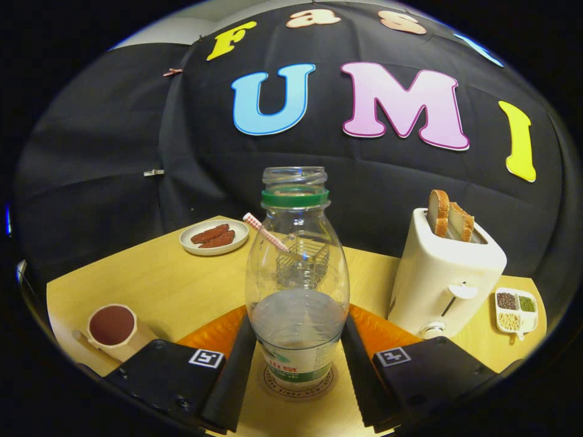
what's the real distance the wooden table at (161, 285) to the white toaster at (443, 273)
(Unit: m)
about 0.506 m
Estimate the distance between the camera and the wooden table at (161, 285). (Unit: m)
about 0.355 m
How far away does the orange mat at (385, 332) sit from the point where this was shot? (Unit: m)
about 0.083 m
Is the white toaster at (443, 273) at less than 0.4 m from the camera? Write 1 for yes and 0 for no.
1
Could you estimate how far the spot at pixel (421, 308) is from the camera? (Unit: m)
about 0.176 m
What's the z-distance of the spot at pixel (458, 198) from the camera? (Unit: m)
about 0.380 m
